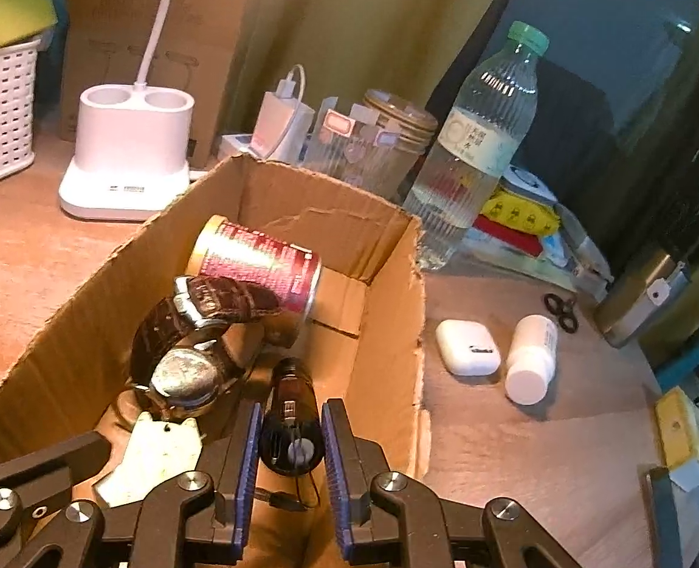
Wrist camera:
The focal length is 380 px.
I want to know how far the wooden desk at [508, 448] is from the pink-and-gold tin can at [258, 273].
roughly 8.1 inches

From the camera, how far is the pink-and-gold tin can at [258, 273]?
roughly 6.7 inches

Based on this photo, what's the distance between the white cat-shaped flat tag at [161, 448] and the short black cylindrical flashlight at [289, 418]?
roughly 1.9 inches

